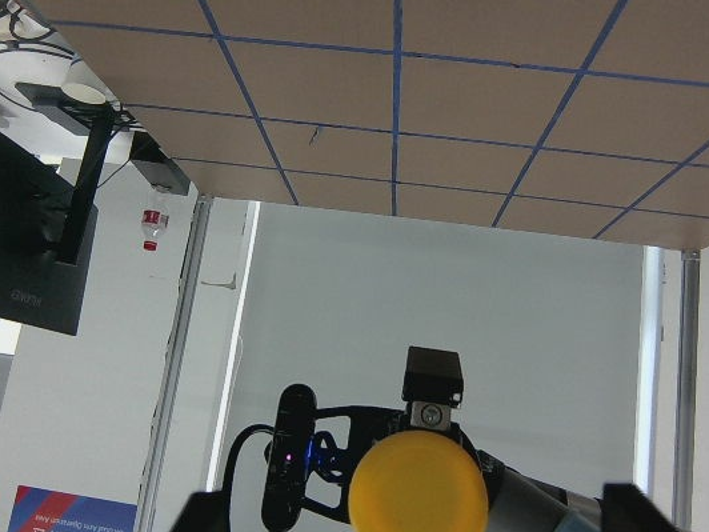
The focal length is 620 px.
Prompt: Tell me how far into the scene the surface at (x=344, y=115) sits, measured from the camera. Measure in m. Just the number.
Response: 1.010

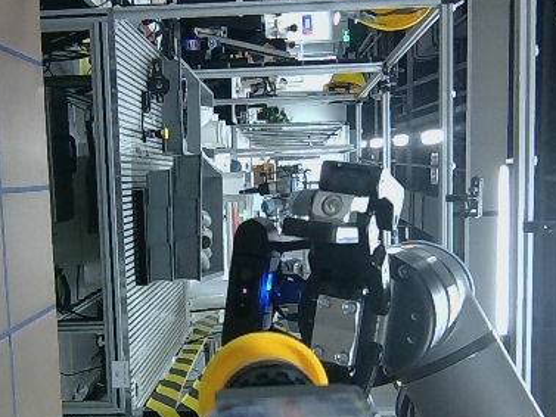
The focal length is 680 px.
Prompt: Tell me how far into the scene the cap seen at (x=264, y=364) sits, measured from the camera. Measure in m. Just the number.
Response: 0.200

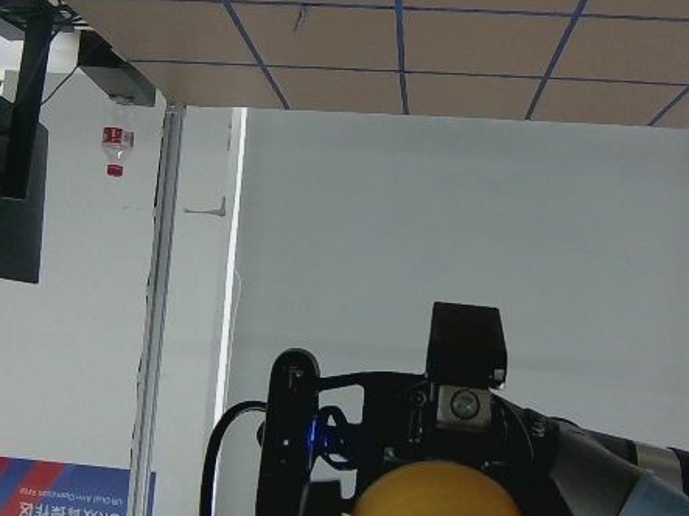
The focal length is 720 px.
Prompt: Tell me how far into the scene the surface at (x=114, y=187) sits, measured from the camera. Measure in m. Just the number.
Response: 2.711

